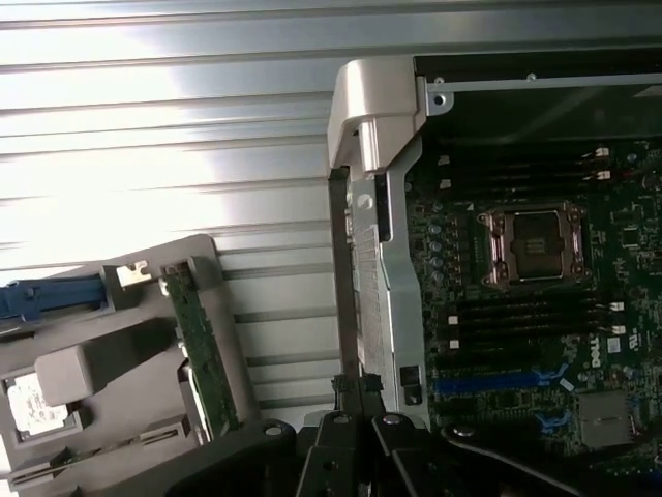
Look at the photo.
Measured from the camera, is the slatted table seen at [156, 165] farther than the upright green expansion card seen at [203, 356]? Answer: yes
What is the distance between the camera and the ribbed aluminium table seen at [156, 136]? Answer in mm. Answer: 367
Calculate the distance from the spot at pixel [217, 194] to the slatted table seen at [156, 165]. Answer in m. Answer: 0.061
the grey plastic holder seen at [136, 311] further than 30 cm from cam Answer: yes
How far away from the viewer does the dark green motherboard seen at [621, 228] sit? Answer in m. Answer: 0.367
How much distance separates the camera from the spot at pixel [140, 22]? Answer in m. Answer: 0.367
